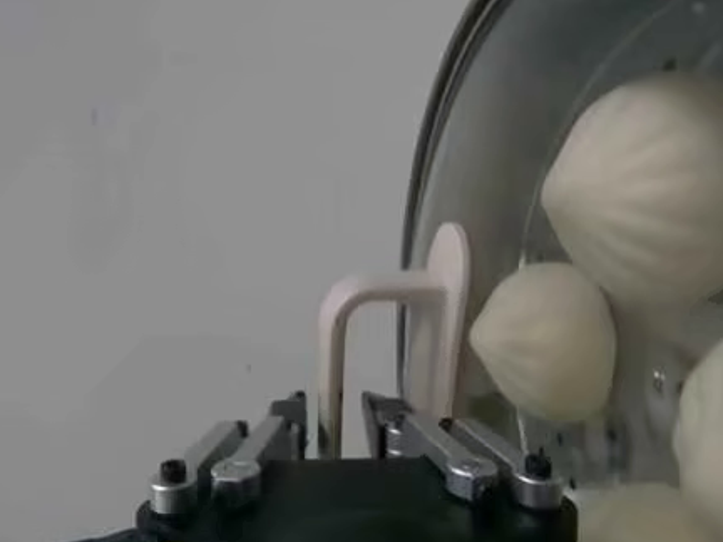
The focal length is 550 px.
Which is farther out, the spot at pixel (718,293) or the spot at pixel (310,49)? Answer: the spot at pixel (310,49)
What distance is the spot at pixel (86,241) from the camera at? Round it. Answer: 47 centimetres
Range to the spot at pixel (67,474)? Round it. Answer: 49 centimetres
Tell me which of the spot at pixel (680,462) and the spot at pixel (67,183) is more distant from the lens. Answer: the spot at pixel (67,183)
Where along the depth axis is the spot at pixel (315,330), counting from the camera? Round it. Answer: 51 centimetres
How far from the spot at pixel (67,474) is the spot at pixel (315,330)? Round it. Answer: 27 centimetres
